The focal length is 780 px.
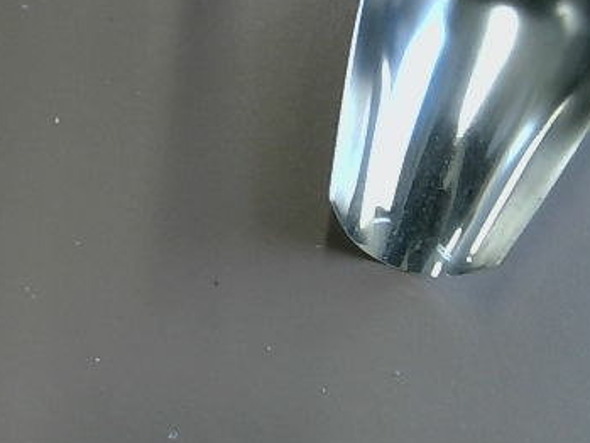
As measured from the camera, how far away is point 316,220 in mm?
311

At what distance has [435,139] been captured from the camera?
0.970ft

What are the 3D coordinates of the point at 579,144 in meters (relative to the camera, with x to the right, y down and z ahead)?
(0.100, -0.027, 0.286)

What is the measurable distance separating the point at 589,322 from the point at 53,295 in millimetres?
209

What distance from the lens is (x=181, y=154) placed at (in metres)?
0.318

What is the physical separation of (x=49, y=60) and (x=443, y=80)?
6.38 inches

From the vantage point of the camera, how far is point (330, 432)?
0.299 metres

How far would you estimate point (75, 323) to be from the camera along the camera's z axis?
1.015 ft

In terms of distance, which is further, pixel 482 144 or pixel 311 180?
pixel 311 180

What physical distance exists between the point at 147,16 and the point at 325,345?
0.155 metres

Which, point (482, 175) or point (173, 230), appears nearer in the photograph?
point (482, 175)

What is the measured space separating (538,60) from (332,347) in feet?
0.432

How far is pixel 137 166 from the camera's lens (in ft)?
1.043

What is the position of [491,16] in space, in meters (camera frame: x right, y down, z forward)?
(0.073, -0.077, 0.302)

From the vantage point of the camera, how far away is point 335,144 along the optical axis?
316 mm

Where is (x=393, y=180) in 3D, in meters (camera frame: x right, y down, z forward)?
(0.036, -0.015, 0.296)

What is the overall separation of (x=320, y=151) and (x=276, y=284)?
5.6 cm

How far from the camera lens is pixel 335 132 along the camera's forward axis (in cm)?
31.6

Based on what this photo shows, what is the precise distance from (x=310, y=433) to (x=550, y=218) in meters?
0.123

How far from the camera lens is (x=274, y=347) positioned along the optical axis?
30.5cm
